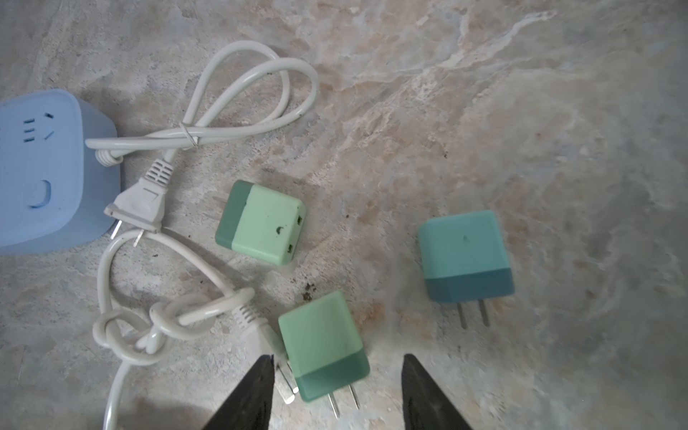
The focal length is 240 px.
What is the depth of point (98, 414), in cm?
16.2
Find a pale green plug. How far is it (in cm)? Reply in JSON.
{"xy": [264, 223], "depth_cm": 14.5}
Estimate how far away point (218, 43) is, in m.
0.198
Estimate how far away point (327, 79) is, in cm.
18.6
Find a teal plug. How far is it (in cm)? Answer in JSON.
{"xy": [465, 253], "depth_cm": 13.4}
